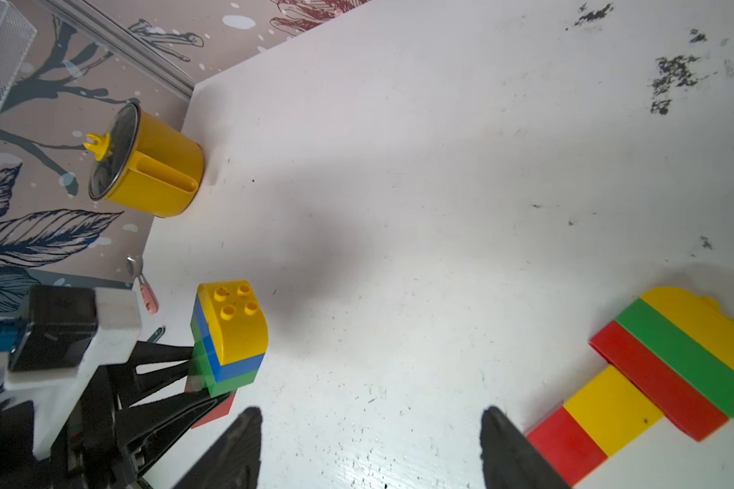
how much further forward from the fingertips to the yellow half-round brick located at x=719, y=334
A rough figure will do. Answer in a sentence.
To be level with the yellow half-round brick located at x=719, y=334, the gripper must still advance 7 cm.

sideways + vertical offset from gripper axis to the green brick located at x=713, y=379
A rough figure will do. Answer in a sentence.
The sideways and vertical offset from the gripper's axis to the green brick located at x=713, y=379 is 18 cm right and 4 cm down.

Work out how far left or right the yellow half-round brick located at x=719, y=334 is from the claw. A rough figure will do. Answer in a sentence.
The lateral move that lines the hand up with the yellow half-round brick located at x=719, y=334 is 19 cm right.

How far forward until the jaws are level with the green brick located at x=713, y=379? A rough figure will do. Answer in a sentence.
The remaining forward travel before the fingers are even with the green brick located at x=713, y=379 is 6 cm.

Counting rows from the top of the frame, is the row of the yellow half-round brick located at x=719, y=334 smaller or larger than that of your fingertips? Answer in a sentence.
The row number is smaller for the yellow half-round brick located at x=719, y=334.

